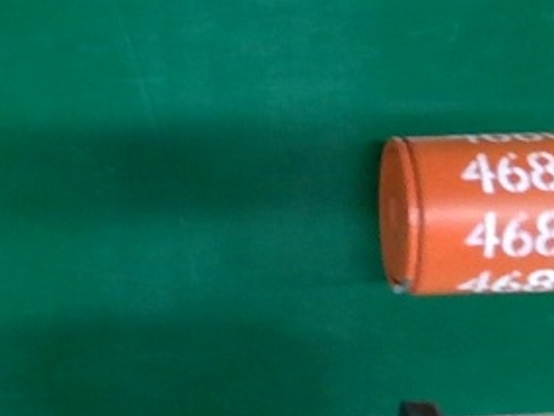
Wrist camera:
<question>If I'm looking through this camera, how far away is the point at (300, 104)? (Unit: inches) Roughly is fine. Leave out the unit.</question>
<answer>9</answer>
<question>Depth reading at the point at (508, 413)? (Unit: inches) Roughly is fine. Leave out the unit.</question>
<answer>10</answer>
<question>how far away is the point at (212, 399) from the camera in this shot
(Unit: inches) Roughly is fine. Leave out the unit.</question>
<answer>10</answer>
<question>Who is nearer to the camera, the point at (422, 144) or the point at (436, 374)?</question>
<answer>point at (422, 144)</answer>
<question>Depth reading at the point at (405, 327)? (Unit: inches) Roughly is fine. Leave out the unit.</question>
<answer>10</answer>
<question>Need depth of the point at (102, 216) from the camera. (Unit: inches) Roughly is fine. Leave out the unit.</question>
<answer>9</answer>
<question>For the log: distance between the point at (212, 399) and the point at (508, 413)? (Unit: inches) Roughly is fine. Leave out the unit.</question>
<answer>4</answer>
<question>How far is it from the point at (300, 104) over to the point at (436, 374)? (Unit: inches) Roughly is fine. Leave out the unit.</question>
<answer>4</answer>
